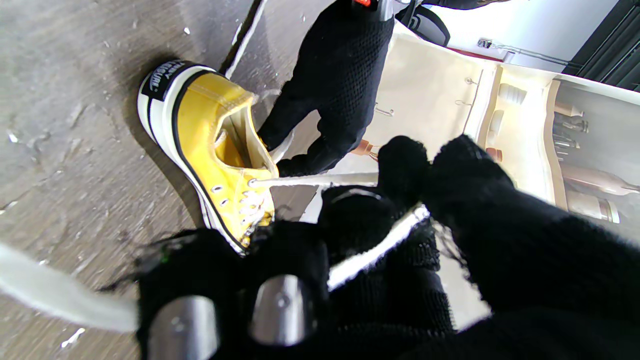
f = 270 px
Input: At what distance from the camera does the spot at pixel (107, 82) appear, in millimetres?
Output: 151
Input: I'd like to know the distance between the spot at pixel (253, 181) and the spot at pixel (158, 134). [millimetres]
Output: 76
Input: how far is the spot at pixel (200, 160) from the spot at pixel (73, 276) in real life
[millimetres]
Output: 106
